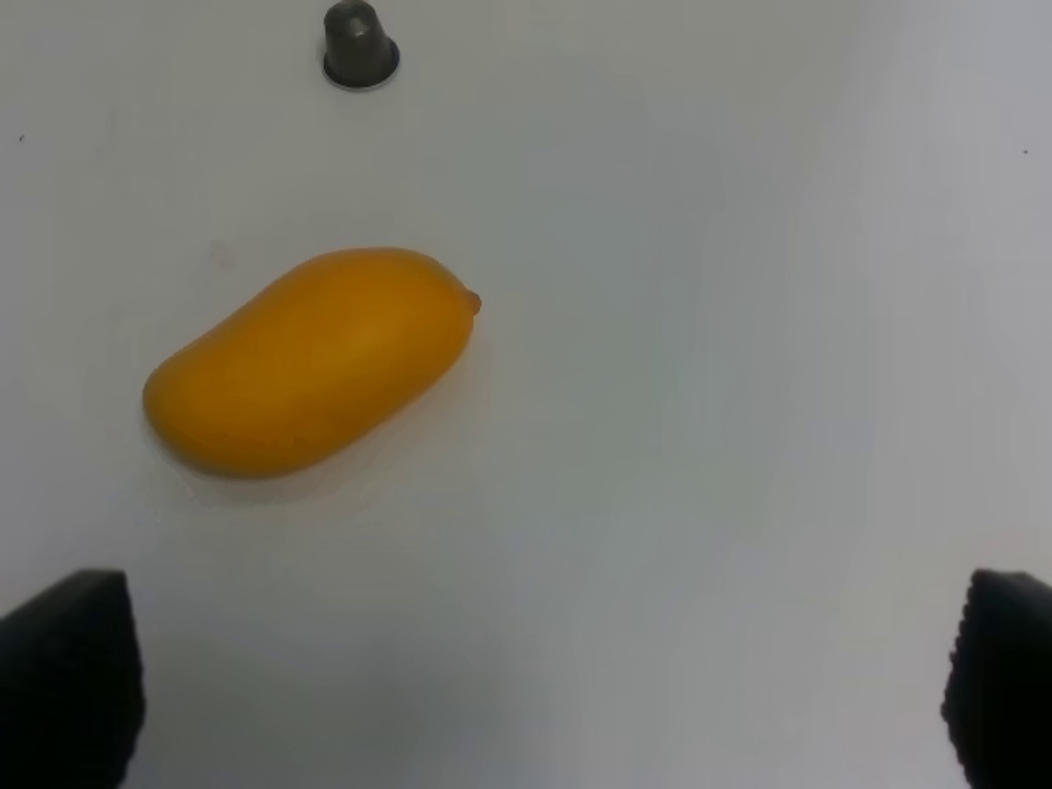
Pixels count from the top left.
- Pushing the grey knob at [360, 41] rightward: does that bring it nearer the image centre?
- yes
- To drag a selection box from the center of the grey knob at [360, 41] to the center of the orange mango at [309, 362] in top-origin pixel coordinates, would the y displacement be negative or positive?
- positive
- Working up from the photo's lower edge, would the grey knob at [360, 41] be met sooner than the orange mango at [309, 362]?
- no
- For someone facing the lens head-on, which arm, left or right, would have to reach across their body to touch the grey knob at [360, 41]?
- left
